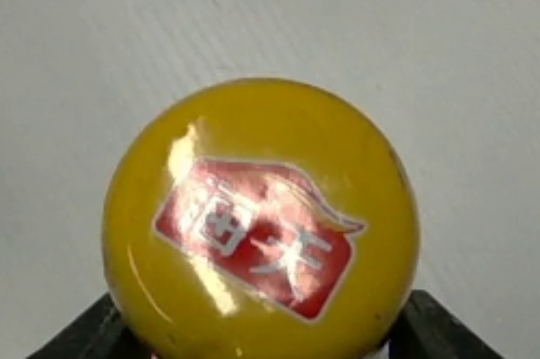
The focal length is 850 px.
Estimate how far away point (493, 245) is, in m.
0.289
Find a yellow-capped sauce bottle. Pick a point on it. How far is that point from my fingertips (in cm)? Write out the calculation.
Where the fingertips would meet: at (269, 304), depth ≈ 14.9 cm
Yellow-capped sauce bottle: at (260, 210), depth ≈ 10.3 cm
Ahead = object depth − fingertip depth = 10.3 − 14.9 = -4.6 cm
Right of the fingertips ≈ -0.1 cm
Down from the fingertips ≈ -1.8 cm
Distance = √(ahead² + right² + down²) = √((-4.6)² + (-0.1)² + (-1.8)²) = 4.9 cm
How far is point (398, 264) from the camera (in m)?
0.104
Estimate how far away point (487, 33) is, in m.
0.303
